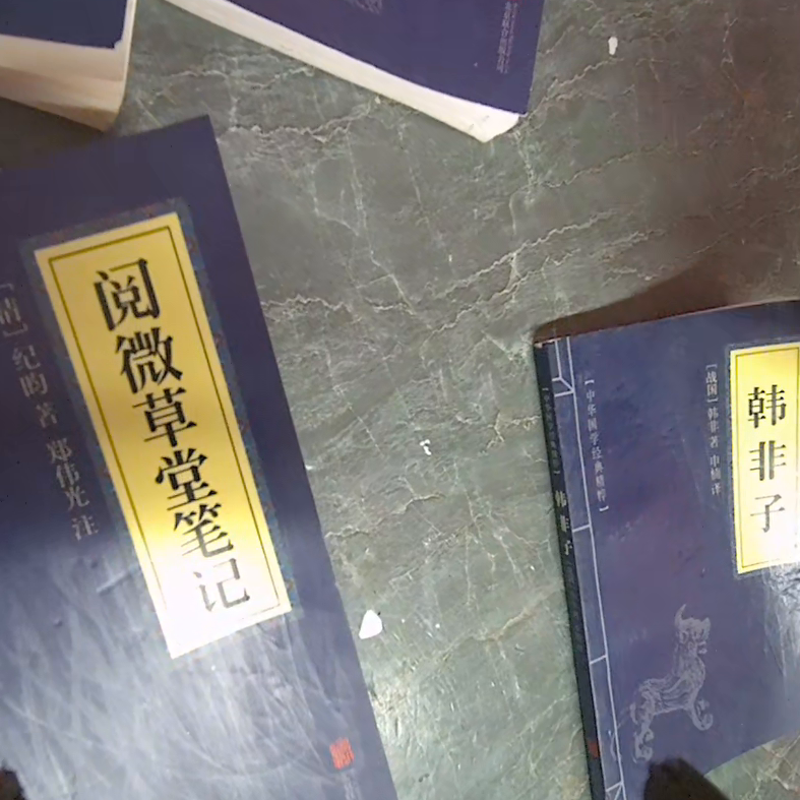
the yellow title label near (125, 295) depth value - 14 centimeters
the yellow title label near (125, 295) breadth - 3 centimeters
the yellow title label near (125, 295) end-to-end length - 9 centimeters
